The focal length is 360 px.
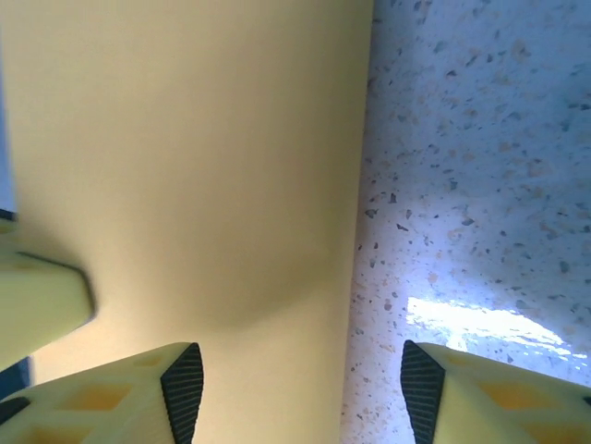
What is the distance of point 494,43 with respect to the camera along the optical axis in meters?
0.09

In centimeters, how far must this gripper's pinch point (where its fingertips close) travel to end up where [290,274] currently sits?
2.9

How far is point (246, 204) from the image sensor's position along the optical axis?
0.10m

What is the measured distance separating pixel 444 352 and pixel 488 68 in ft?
0.24

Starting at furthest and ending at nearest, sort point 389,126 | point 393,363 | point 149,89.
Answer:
point 393,363 > point 389,126 > point 149,89

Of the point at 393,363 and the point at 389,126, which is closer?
the point at 389,126

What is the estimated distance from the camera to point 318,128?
109 mm

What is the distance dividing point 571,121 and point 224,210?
0.09 meters

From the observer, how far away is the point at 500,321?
0.11 metres

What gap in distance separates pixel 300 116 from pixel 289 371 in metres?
0.08

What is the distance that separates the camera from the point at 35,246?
0.335 feet

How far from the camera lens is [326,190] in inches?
4.52

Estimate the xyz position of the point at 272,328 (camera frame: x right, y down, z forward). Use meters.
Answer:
(-0.008, 0.033, 0.116)

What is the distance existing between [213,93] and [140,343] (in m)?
0.08

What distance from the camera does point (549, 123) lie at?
0.09 meters

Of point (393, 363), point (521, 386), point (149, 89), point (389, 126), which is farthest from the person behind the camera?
point (393, 363)

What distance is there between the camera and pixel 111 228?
3.91 inches

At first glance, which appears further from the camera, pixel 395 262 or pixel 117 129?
pixel 395 262

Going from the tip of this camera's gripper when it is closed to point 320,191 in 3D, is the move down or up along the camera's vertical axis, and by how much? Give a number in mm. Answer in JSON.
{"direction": "up", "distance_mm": 45}

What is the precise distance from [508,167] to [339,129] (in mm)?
49

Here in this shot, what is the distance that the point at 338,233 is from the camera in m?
0.12

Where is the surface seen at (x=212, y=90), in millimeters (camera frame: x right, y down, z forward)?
(-22, -36, 95)

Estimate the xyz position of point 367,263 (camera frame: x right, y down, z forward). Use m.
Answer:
(0.026, 0.014, 0.132)

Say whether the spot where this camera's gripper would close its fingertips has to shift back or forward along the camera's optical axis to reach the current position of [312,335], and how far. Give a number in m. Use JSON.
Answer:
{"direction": "forward", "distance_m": 0.032}

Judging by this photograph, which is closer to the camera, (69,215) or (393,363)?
(69,215)

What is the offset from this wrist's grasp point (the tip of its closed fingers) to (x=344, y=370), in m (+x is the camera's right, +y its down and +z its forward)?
(0.019, 0.026, 0.059)

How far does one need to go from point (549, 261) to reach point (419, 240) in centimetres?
3.6
